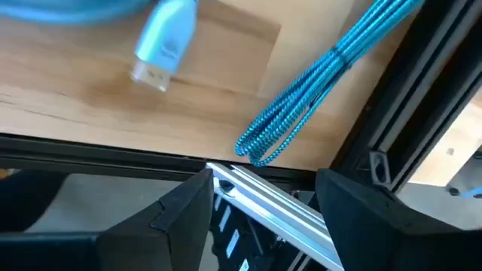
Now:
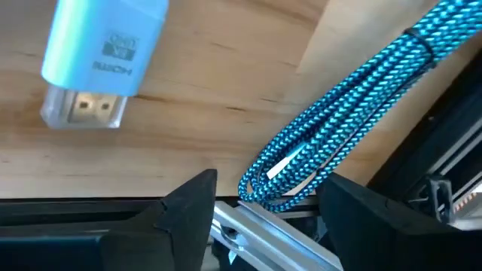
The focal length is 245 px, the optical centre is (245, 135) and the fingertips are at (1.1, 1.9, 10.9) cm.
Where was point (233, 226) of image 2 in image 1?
[229, 180]
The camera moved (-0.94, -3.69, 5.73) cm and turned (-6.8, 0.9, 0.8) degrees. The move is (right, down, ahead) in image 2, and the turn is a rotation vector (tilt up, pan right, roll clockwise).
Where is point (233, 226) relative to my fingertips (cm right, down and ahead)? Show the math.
Match in image 1: (229, 180)
Lens distortion: small
Corrected for the turn = (229, 180) rotated by (6.8, -0.9, -0.8) degrees = (226, 151)
Shift in y = 151 - 226 = -75 px
Pixels from centre = 151 - 135 = 16 px
Depth = (focal length × move down - pixels from centre × move ahead) / shift = (245 × (-3.69) - 16 × 5.73) / (-75) = (-904.05 - 91.68) / (-75) = -995.73 / (-75) = 13.3 cm
Right of the camera = (x - centre x) × depth / focal length = (233 - 245) × 13.3 / 245 = -0.7 cm
Down from the camera = (y - centre y) × depth / focal length = (226 - 135) × 13.3 / 245 = 4.9 cm
Offset = (right, down, depth) - fingertips = (-0.7, 4.9, 13.3) - (1.1, 1.9, 10.9) = (-1.8, 3.0, 2.4) cm
Would the fingertips close on that exact spot? no
